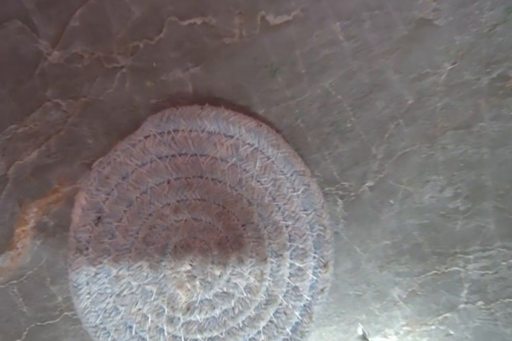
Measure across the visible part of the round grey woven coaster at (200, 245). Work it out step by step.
True span ≈ 10.6 cm
Edges: (74, 200), (323, 295)
Span in pixels = √((323 - 74)² + (295 - 200)²) = 267 px
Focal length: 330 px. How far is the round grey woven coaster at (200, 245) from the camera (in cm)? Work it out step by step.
Distance from the camera = focal length · true span / span in pixels = 330 · 10.6 / 267 = 13.1 cm
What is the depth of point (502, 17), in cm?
12.0
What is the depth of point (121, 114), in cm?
12.6
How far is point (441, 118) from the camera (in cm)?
12.6
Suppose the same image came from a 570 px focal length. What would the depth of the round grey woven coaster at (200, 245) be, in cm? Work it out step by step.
Distance from the camera = focal length · true span / span in pixels = 570 · 10.6 / 267 = 22.6 cm
